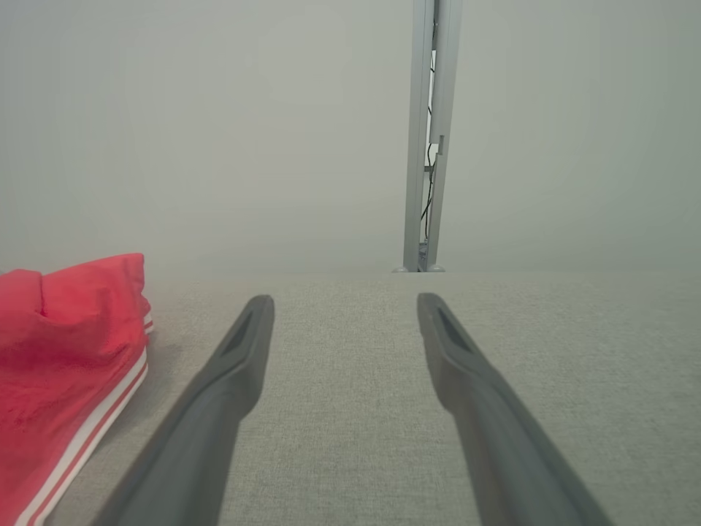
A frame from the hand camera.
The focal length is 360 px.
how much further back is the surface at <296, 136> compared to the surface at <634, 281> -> 218 mm
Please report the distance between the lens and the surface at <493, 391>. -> 70 mm
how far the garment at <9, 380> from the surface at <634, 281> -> 585 mm
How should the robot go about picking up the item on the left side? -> Pinch a raised fold and lift gently
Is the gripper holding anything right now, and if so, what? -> No, it's empty
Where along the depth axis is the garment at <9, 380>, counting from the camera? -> 195 mm
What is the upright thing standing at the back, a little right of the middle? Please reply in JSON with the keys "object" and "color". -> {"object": "metal post with cables running inside it", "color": "grey"}
